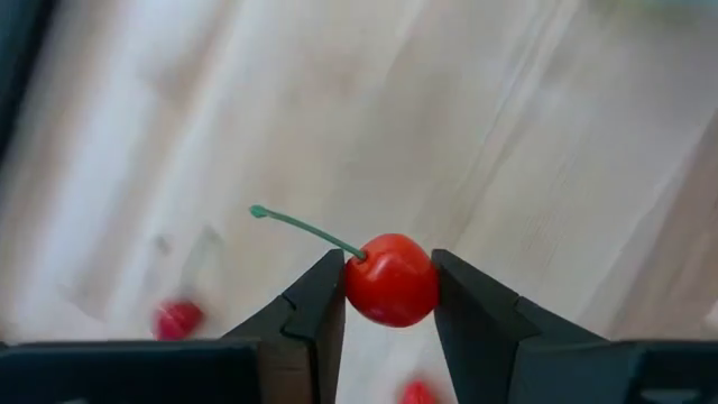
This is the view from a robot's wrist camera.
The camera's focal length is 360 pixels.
Input: Which of the green stem and the red cherry near (181, 314) is closer to the fingertips of the robot arm?
Output: the green stem
